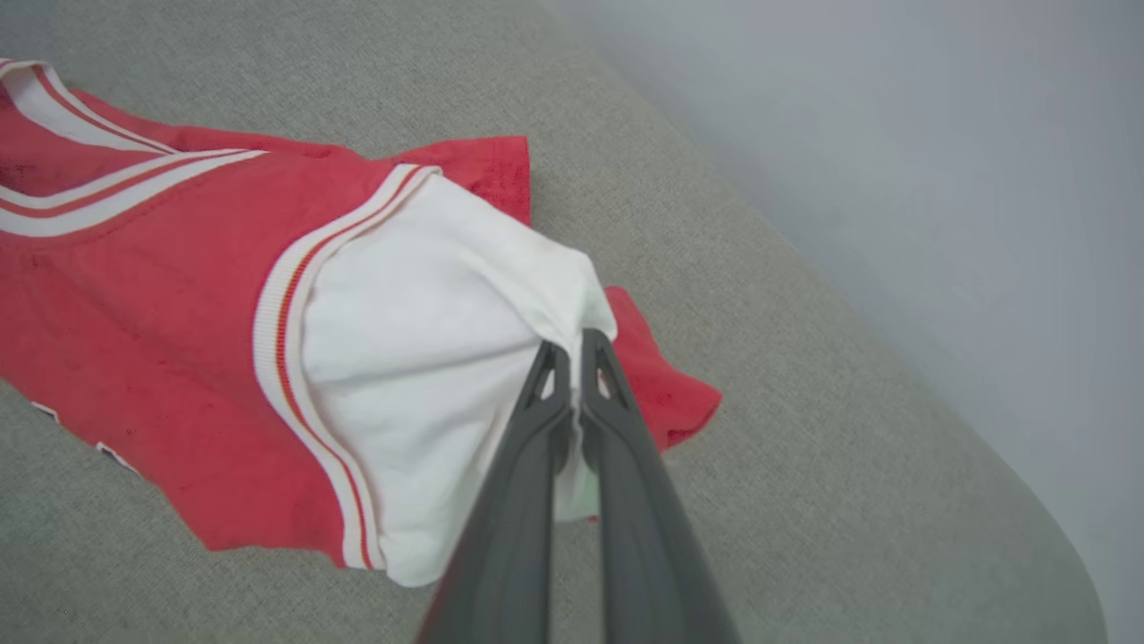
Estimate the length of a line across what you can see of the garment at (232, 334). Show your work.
Real size ≈ 17.8 cm
Edge pixels: (200, 539), (264, 136)
Size in the image = √((264 - 200)² + (539 - 136)²) = 408 px
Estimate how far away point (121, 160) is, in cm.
16.9
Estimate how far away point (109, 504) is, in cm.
16.0
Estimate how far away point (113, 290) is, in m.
0.15
